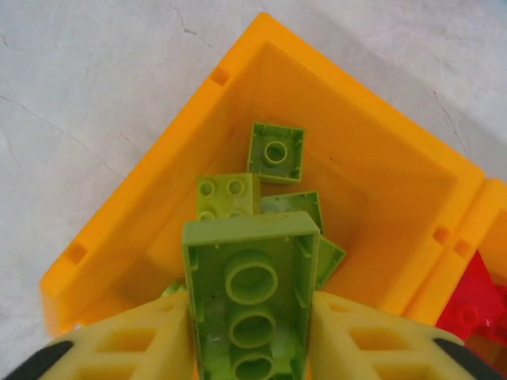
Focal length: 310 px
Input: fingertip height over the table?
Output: 10.3 centimeters
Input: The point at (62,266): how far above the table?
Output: 7.8 centimeters
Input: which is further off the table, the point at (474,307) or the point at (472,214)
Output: the point at (472,214)
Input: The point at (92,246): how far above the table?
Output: 7.8 centimeters
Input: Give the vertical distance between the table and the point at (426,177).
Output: 6.9 centimeters
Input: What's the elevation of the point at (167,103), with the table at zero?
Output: 0.0 centimeters
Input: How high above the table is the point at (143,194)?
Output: 7.7 centimeters
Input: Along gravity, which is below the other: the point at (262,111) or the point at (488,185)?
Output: the point at (262,111)
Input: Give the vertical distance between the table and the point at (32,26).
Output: 0.0 centimeters
